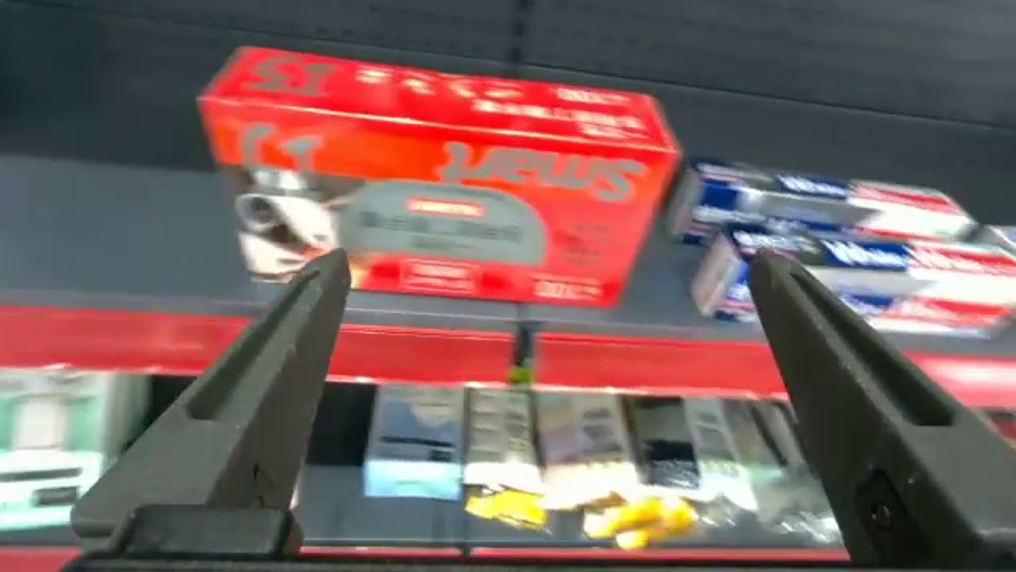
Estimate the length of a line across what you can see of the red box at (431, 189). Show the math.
Physical size ≈ 13.0 cm
Opposite edges: (419, 291), (445, 75)
Size in the image = sqrt((445 - 419)^2 + (291 - 75)^2) = 218 px
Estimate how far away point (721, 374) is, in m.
0.361
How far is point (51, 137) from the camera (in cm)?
39.8
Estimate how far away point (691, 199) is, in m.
0.401
